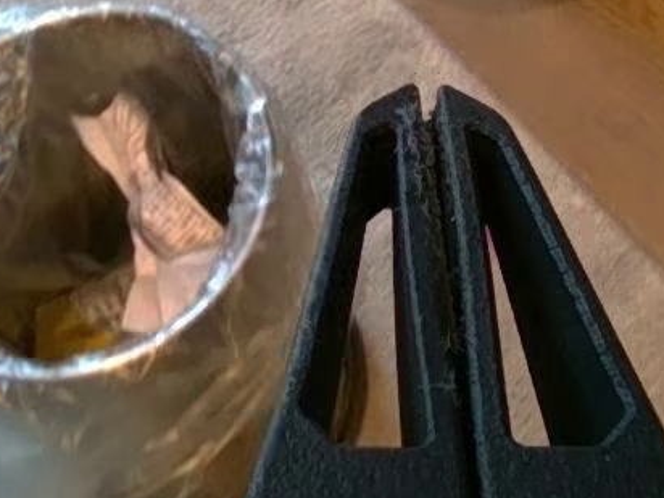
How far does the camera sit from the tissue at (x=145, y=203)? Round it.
Depth: 23 inches.
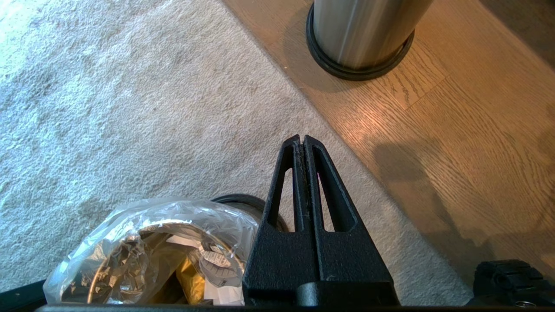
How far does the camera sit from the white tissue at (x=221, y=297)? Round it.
Depth: 15 inches.
